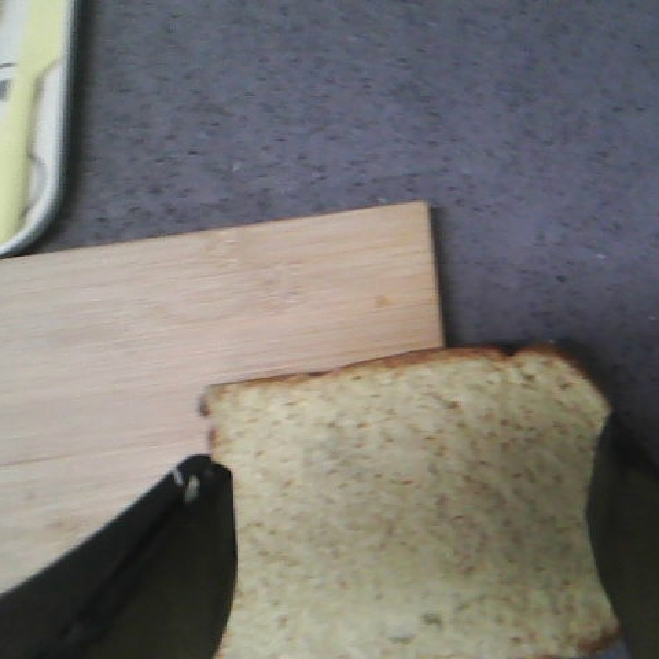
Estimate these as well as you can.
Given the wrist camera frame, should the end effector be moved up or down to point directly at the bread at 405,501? Down, in the image.
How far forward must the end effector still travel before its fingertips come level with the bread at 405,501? 10.1 centimeters from the fingertips.
